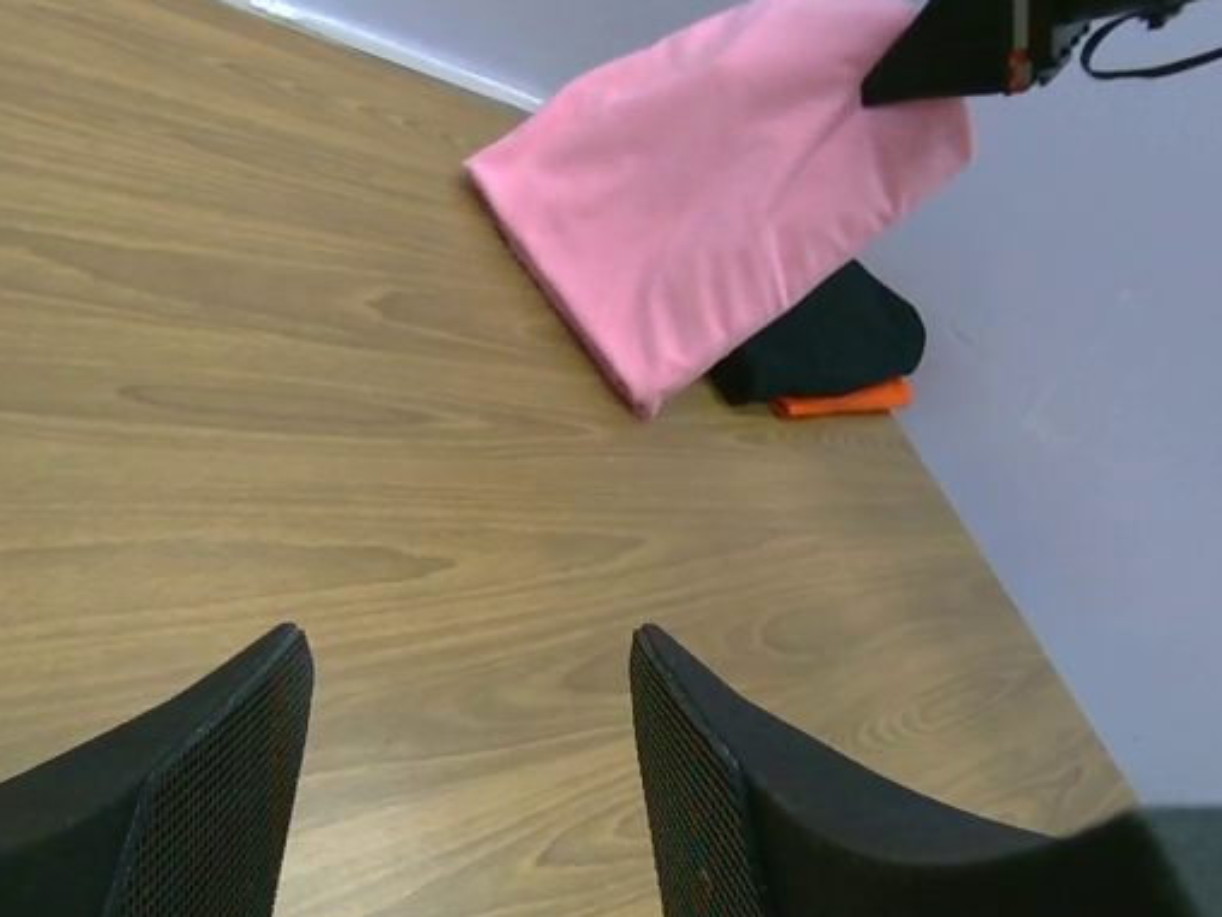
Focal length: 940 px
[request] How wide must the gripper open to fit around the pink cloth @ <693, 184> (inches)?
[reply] 9.5 inches
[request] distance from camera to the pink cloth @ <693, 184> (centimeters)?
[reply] 56.1 centimeters
